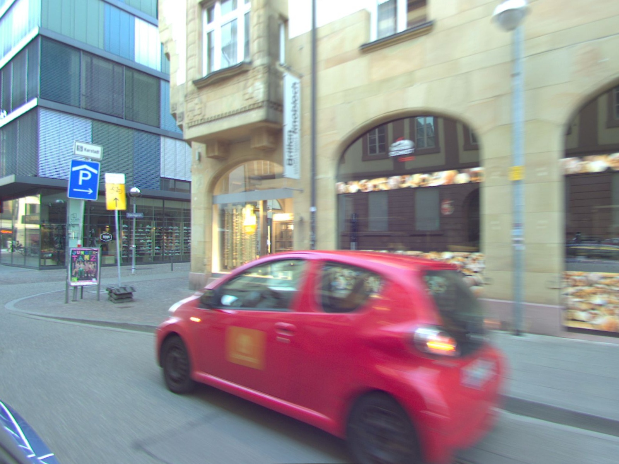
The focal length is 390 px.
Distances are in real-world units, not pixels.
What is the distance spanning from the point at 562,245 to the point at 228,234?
8.08 meters

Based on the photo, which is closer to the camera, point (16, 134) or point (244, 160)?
point (244, 160)

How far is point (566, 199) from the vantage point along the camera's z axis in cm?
552

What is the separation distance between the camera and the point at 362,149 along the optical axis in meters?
9.76

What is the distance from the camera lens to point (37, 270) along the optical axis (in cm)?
1834

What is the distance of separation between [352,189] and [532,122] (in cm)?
337

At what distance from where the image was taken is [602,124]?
775 cm

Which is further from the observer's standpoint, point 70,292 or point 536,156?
point 70,292

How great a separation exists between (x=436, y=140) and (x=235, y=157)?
4973 mm

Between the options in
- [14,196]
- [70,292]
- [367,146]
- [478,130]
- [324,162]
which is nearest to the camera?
[478,130]

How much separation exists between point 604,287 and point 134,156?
2210cm

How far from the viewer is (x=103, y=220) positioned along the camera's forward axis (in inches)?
1370

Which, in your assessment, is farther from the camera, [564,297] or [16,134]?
[16,134]

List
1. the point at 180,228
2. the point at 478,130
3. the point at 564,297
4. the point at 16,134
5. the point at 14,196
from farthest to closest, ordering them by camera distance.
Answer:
the point at 180,228, the point at 14,196, the point at 16,134, the point at 478,130, the point at 564,297

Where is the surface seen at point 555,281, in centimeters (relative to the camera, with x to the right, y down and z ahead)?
(355, 69, 547)

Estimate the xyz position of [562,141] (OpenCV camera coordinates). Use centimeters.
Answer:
(368, -128, 550)

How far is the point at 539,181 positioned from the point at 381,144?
4.62m

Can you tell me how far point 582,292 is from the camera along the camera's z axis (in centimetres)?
543

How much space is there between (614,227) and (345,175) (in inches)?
219

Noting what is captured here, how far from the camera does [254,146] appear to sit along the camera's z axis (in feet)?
29.5

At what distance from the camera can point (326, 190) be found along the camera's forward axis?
26.5 ft

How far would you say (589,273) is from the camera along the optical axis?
17.7 ft

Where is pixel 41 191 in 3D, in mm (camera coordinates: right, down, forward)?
(-12514, -1856, 18385)
